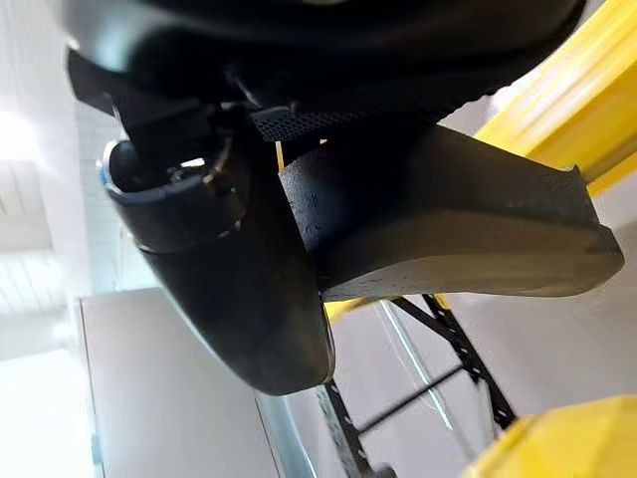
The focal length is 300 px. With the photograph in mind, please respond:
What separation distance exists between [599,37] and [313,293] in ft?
0.991

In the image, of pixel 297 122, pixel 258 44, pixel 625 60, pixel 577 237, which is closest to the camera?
pixel 258 44

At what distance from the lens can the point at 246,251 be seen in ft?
0.228

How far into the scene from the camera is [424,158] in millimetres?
84

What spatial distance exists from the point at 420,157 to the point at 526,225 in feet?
0.157

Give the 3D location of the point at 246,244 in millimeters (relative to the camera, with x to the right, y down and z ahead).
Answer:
(-16, -1, 69)

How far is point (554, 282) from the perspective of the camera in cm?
13.6

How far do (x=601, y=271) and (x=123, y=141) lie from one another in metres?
0.195

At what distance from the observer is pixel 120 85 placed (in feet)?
0.174

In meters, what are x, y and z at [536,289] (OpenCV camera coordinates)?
(0.103, 0.019, 0.141)

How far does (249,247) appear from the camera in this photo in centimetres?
6.9

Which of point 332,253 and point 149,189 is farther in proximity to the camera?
point 332,253

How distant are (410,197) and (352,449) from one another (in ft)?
2.212

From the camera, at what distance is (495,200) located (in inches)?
3.70

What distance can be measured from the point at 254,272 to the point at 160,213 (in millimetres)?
24

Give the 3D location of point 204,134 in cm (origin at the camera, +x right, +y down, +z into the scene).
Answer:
(-2.3, -2.3, 6.1)

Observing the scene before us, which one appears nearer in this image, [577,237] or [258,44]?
[258,44]

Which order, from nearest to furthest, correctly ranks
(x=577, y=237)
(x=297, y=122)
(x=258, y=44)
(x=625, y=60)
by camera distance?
(x=258, y=44) < (x=297, y=122) < (x=577, y=237) < (x=625, y=60)

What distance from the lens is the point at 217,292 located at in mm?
73

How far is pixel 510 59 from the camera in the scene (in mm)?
49

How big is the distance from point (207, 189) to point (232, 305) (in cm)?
3.1

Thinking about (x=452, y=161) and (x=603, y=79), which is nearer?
(x=452, y=161)

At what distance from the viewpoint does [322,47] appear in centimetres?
4.4
